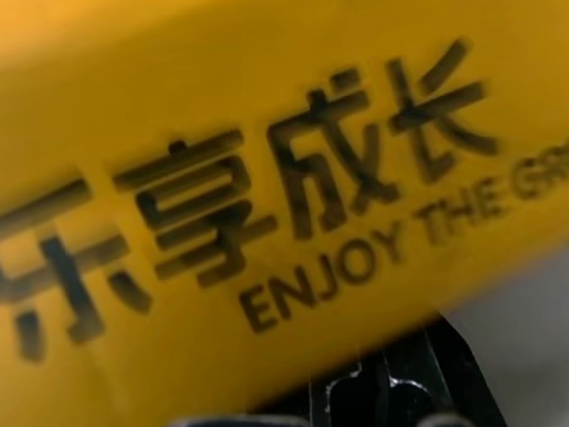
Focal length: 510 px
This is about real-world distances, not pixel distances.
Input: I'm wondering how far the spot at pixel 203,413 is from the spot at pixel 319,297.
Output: ~2.8 centimeters
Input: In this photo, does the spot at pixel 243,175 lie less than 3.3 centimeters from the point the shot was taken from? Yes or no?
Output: no
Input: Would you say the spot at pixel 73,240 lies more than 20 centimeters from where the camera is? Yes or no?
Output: no
